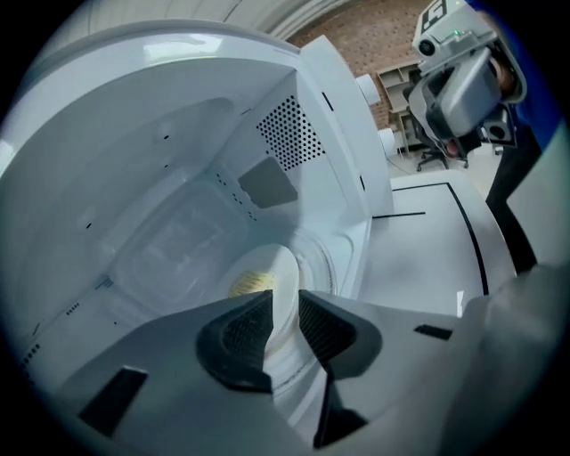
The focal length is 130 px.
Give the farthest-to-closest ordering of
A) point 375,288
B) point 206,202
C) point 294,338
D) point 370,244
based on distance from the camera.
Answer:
point 206,202 > point 370,244 > point 375,288 > point 294,338

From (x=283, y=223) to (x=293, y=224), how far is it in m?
0.02

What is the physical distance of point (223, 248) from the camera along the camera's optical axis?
10.34 inches

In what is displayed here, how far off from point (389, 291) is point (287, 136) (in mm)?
203

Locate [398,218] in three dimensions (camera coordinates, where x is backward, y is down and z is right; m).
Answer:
(-0.177, -0.012, 0.180)

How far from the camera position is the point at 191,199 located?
22.5 cm

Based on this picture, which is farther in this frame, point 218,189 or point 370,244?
point 218,189

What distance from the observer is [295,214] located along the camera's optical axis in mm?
214

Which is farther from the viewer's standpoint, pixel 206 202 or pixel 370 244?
pixel 206 202

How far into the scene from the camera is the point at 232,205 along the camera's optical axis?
279 mm

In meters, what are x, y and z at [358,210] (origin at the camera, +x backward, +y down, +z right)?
(-0.150, -0.019, 0.089)

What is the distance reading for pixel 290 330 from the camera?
0.350 feet

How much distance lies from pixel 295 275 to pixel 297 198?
0.341ft

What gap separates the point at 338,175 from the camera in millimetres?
133

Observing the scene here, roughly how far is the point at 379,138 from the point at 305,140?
90mm

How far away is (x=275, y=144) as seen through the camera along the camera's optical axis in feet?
0.46

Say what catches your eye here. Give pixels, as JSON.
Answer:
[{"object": "microwave", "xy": [159, 150]}, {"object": "food", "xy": [248, 283]}, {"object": "plate", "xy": [273, 267]}]

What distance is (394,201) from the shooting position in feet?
0.67
